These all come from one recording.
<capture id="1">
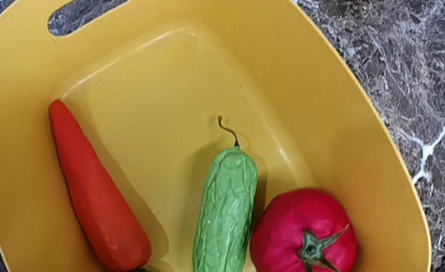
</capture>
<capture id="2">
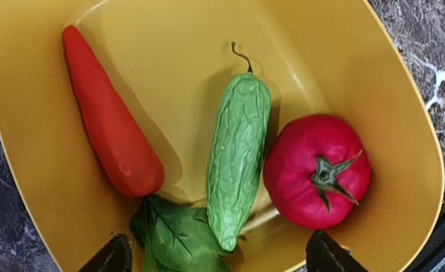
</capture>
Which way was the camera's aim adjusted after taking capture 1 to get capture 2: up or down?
Down.
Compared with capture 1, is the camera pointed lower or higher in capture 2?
Lower.
